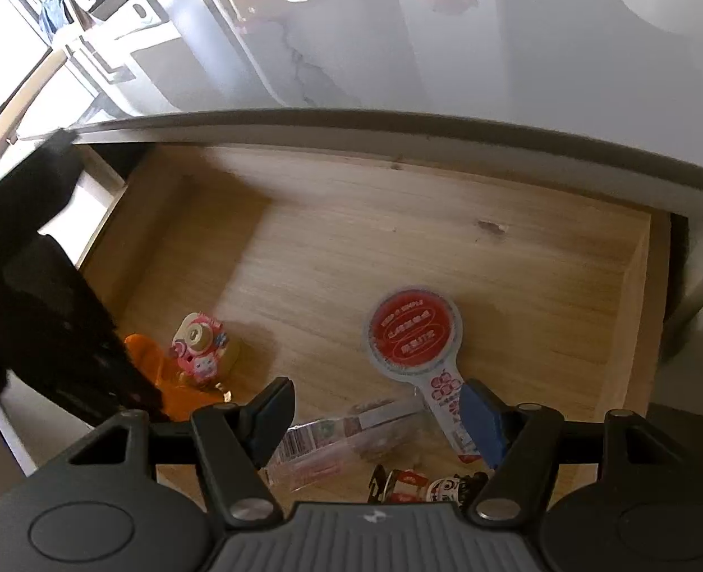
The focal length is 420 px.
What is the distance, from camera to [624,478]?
5.5 cm

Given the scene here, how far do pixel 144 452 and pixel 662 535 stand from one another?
90mm

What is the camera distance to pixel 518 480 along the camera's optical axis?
0.202 feet

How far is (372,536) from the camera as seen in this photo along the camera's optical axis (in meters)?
0.051

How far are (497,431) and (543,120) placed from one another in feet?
0.303

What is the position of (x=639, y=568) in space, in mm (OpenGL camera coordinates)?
(37, -37, -35)

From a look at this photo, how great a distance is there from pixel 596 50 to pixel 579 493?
152 millimetres

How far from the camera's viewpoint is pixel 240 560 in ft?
0.148

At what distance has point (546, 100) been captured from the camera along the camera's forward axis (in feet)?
0.377

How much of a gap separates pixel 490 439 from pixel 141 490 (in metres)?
0.080

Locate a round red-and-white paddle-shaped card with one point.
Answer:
(416, 340)

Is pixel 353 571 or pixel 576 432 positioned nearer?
pixel 353 571

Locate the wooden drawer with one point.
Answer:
[427, 221]

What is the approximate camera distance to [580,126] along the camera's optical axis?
4.17 inches

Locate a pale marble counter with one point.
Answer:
(483, 20)

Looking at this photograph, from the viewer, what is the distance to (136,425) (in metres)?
0.078

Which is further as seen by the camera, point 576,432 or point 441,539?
point 576,432

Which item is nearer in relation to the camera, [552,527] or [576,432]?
[552,527]

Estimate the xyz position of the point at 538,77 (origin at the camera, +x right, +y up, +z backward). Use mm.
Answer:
(64, 73, -121)

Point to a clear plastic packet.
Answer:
(336, 441)

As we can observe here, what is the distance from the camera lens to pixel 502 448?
3.46 inches
